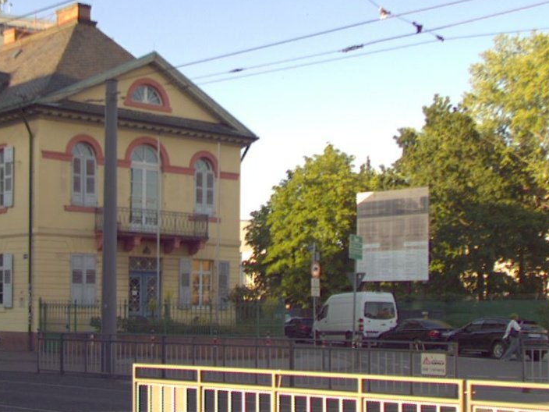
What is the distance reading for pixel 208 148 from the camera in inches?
1309

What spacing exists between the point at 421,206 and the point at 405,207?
3.60 feet

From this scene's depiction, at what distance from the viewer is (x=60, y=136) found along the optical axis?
1132 inches

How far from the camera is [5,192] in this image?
28.8 meters

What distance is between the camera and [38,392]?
44.9ft

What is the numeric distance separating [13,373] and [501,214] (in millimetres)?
43595

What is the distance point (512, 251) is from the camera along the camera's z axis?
5766 cm

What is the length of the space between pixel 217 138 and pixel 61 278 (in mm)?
9147

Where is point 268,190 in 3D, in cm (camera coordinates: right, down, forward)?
(-80, -148, 7838)

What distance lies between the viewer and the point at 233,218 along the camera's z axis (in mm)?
33745

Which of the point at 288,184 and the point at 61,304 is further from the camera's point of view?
the point at 288,184

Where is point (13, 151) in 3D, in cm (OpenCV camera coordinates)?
(-990, -208, 2880)

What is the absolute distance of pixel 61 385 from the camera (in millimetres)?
15155

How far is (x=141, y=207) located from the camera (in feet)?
102

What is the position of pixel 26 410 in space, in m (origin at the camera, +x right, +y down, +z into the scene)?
(-3.75, 3.00, 11.23)

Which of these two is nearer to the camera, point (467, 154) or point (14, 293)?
point (14, 293)

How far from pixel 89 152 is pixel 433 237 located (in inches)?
1362

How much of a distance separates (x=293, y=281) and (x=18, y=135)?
165 ft

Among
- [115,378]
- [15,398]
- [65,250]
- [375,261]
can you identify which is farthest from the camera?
[375,261]

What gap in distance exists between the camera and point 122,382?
51.1 ft

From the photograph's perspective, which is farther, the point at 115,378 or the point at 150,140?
the point at 150,140

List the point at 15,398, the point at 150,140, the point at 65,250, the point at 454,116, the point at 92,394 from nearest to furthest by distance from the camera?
1. the point at 15,398
2. the point at 92,394
3. the point at 65,250
4. the point at 150,140
5. the point at 454,116

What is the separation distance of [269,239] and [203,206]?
47318 mm
